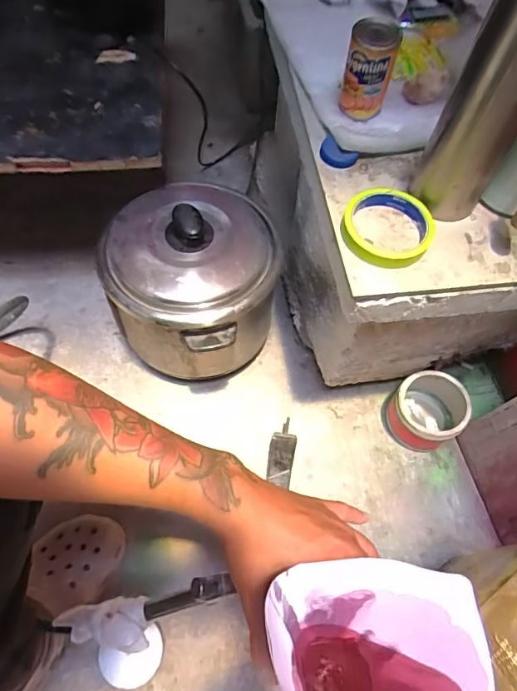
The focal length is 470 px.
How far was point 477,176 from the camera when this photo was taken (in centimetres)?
47.4

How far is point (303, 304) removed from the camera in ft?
2.557

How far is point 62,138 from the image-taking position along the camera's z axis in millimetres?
616

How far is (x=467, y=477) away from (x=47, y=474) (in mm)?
641

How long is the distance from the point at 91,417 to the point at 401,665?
8.97 inches

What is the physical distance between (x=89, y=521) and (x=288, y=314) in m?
0.457

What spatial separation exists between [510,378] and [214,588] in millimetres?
578

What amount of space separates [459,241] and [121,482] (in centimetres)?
41.5

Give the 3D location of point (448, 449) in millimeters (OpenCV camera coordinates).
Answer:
(296, 161, 732)

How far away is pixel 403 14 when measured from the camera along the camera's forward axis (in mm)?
654

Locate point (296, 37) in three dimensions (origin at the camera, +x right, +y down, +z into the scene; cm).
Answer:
(5.4, -43.6, 66.5)

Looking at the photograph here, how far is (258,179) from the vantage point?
0.973m

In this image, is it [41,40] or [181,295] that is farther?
[41,40]

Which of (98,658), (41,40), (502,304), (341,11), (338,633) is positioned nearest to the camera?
(338,633)

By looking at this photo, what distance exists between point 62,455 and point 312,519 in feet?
0.551

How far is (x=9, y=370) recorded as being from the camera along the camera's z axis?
0.896 feet

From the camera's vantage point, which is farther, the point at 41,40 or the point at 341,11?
the point at 41,40

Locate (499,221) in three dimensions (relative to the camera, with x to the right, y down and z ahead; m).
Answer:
(0.267, -0.137, 0.520)

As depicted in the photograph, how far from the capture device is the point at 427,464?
721 mm

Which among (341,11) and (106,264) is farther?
(341,11)

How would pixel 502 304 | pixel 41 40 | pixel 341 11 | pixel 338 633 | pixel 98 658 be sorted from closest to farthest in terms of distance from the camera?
pixel 338 633 < pixel 502 304 < pixel 98 658 < pixel 341 11 < pixel 41 40

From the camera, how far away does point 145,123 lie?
657mm

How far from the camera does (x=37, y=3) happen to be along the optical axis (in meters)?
0.723
